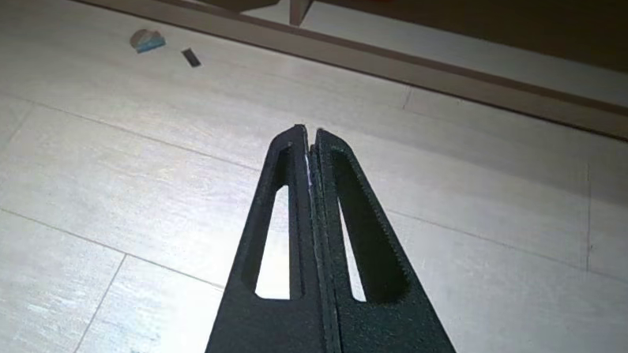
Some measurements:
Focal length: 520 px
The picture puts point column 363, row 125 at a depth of 87.4cm.
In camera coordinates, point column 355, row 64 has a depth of 91.4cm.
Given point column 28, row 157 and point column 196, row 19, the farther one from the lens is point column 196, row 19.
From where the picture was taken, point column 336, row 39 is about 87.5cm away.
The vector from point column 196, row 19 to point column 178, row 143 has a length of 25.1cm.
